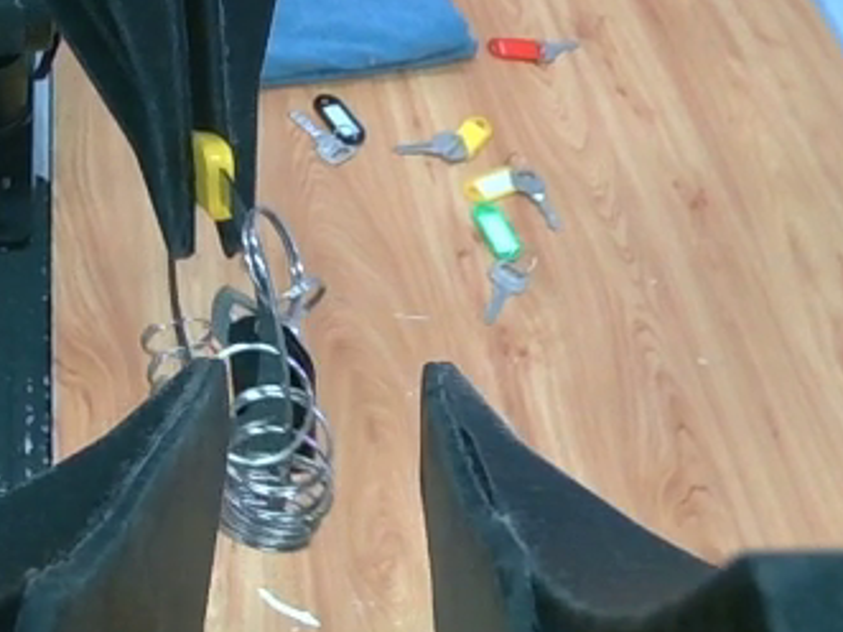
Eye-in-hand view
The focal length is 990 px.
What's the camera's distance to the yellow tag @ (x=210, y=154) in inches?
approximately 8.3 inches
